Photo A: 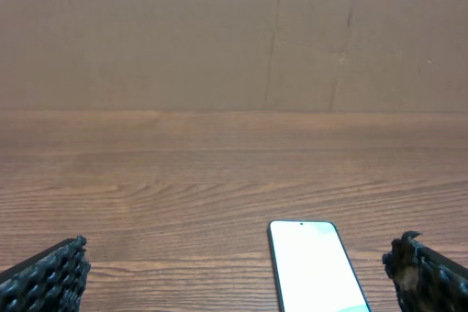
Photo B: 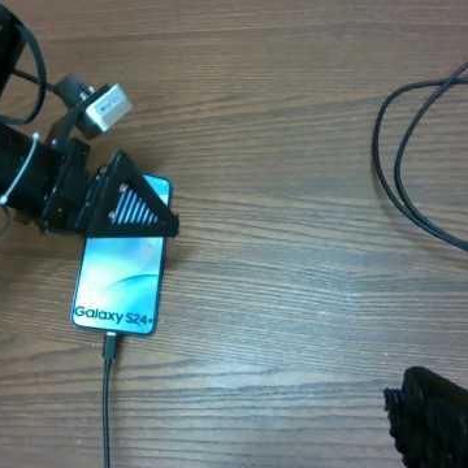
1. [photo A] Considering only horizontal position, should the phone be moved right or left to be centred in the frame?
Left
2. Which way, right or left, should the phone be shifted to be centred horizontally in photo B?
Right
